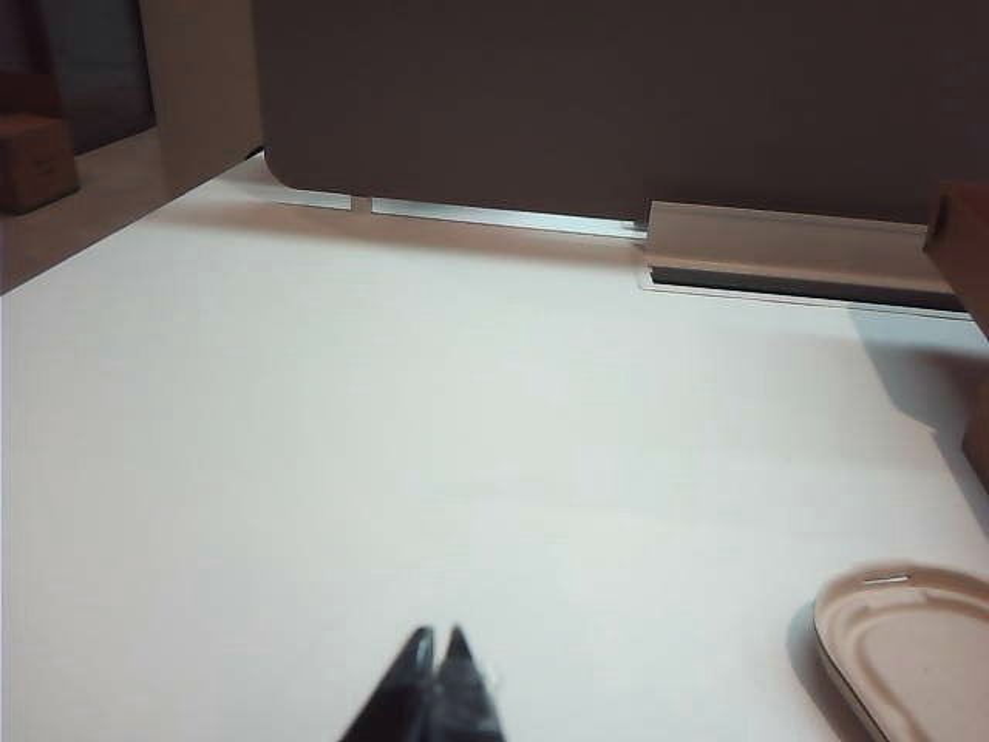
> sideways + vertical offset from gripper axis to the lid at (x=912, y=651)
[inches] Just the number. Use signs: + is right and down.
(6.9, 6.3)
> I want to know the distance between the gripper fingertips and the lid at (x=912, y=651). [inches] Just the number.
10.7
